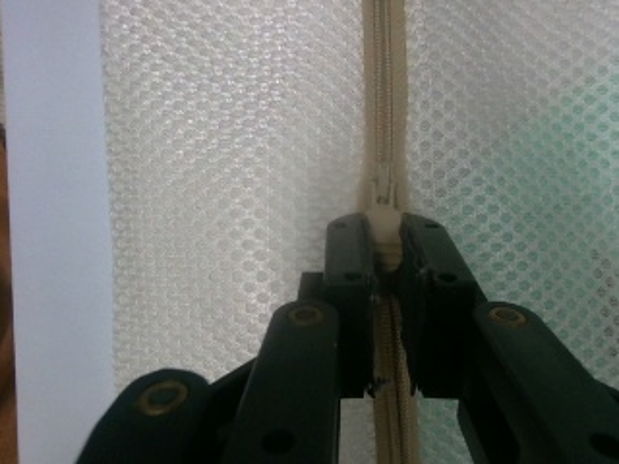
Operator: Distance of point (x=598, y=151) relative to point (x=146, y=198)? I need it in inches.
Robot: My estimate is 5.3 inches.
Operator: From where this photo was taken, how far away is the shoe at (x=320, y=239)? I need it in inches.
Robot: I don't see a shoe.
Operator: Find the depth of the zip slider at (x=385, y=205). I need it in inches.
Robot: It's roughly 4.1 inches from the lens.
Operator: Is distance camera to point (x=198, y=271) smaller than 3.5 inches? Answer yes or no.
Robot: No
